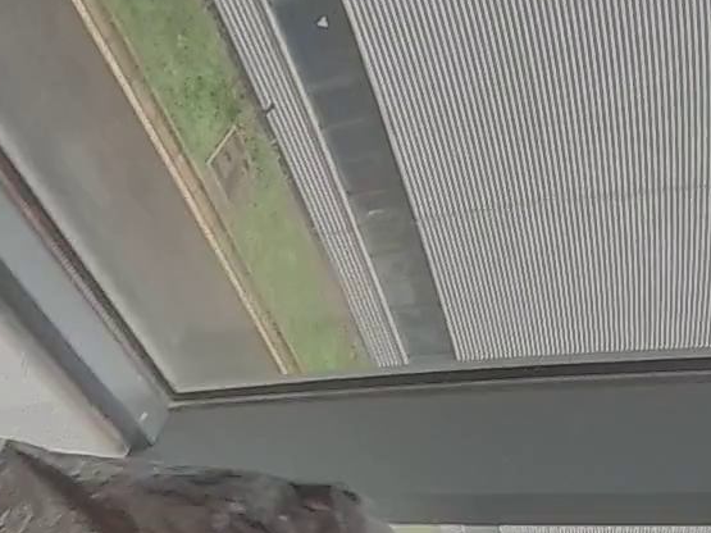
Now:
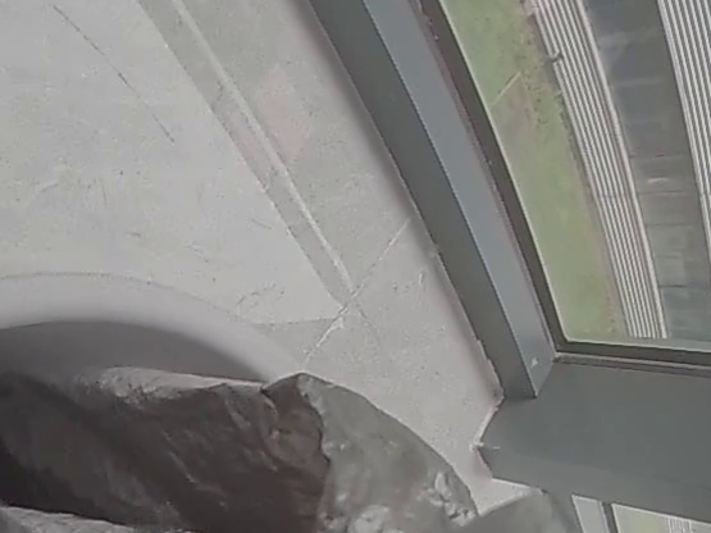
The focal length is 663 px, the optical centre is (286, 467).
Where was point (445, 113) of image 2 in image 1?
[13, 228]
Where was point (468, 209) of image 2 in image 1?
[47, 303]
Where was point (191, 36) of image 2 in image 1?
out of view
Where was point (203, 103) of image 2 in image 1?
out of view
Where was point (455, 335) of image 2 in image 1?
[65, 405]
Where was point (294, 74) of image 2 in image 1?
out of view
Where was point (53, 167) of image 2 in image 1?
out of view
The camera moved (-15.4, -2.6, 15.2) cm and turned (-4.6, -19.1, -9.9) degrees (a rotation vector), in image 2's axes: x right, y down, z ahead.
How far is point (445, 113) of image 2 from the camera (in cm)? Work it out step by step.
In image 1: (13, 228)
Lens distortion: too large to triangulate
Depth by eye ≈ 53.4 cm
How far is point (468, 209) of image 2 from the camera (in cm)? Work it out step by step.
In image 1: (47, 303)
Lens distortion: too large to triangulate
Depth by eye ≈ 58.0 cm
